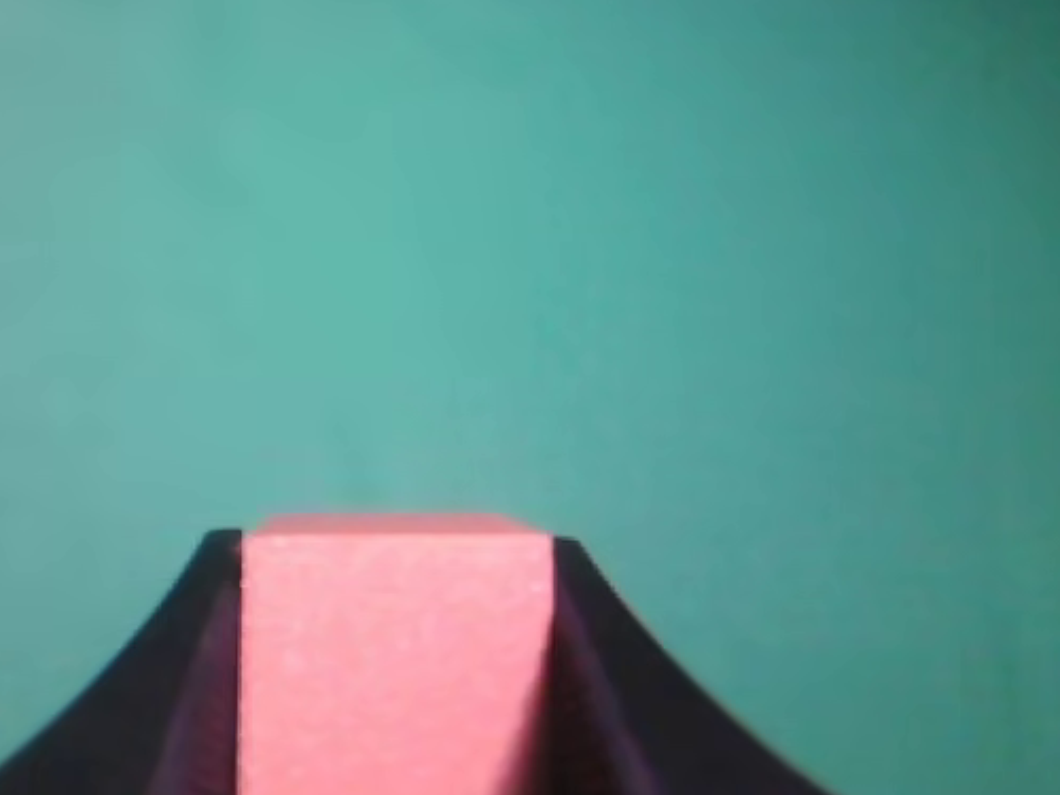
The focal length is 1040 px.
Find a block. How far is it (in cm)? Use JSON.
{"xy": [395, 630], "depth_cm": 10.3}
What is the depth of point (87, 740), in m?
0.077
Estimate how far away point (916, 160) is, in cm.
30.9
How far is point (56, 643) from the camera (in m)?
0.252
